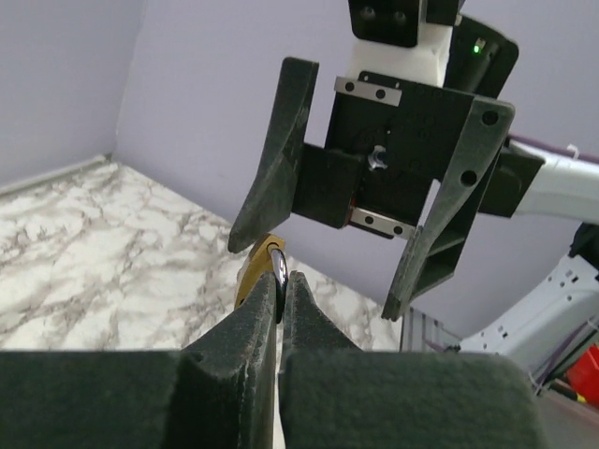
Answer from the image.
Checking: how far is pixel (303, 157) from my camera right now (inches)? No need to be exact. 11in
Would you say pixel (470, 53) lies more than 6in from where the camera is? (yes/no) yes
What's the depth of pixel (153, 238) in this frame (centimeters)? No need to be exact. 73cm
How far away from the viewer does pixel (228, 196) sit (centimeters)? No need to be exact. 90cm
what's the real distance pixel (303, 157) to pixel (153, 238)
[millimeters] 535mm
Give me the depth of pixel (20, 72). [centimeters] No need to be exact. 62cm
